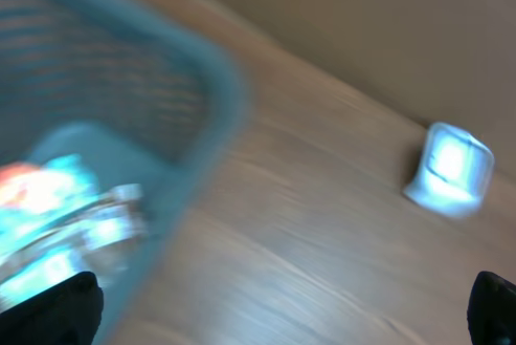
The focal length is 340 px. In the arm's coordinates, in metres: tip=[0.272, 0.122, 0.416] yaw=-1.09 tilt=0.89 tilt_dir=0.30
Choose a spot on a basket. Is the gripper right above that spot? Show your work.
Basket: pixel (67, 70)
Where the gripper would land: (197, 313)
Error right in the image ≈ -0.187 m
Error up in the image ≈ 0.266 m
Image right, in the arm's axes = (cos(yaw), sin(yaw)) = (cos(-1.09), sin(-1.09)) = (0.462, -0.887)
Image up, in the arm's axes = (-sin(yaw), cos(yaw)) = (0.887, 0.462)
Move = error right · image right + error up · image up = -0.187 · (0.462, -0.887) + 0.266 · (0.887, 0.462) = (0.150, 0.289) m
Goal = tip + move = (0.272, 0.122) + (0.150, 0.289) = (0.422, 0.411) m
Length of the move = √(0.150² + 0.289²) = 0.326 m
Lined up (within 0.02 m)? 0.326 ≥ 0.02, so no
